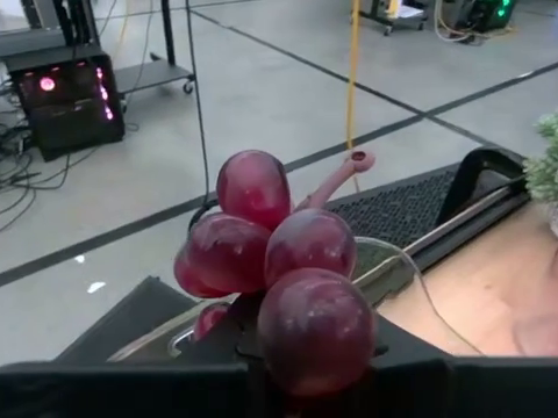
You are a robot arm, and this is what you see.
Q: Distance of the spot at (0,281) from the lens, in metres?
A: Close to 1.342 m.
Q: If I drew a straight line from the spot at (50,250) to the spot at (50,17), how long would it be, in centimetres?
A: Straight line: 147.3 cm.
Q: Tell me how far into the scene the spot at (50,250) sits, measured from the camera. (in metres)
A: 1.471 m, roughly.
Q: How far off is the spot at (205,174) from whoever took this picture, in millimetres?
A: Around 1934 mm.
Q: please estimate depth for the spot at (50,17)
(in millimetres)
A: Roughly 2081 mm from the viewpoint.
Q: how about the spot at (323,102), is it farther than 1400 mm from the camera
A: yes
